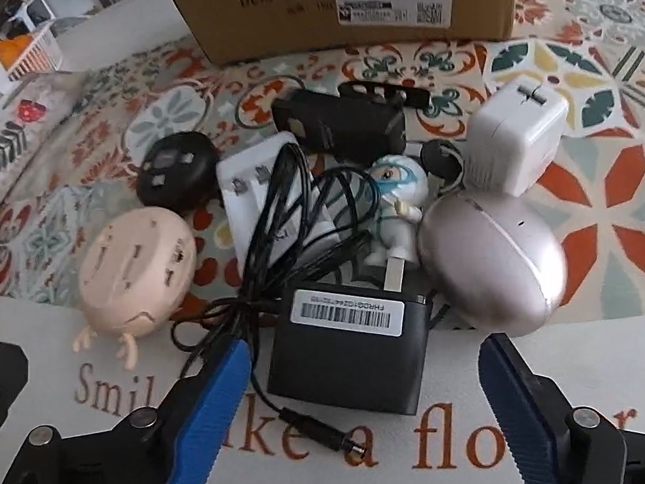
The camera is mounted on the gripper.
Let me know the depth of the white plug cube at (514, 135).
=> Its depth is about 13.6 cm.
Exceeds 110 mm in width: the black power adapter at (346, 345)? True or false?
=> false
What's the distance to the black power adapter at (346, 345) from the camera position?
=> Roughly 12.4 cm from the viewpoint.
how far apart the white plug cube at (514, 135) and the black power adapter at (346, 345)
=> ~9.8 cm
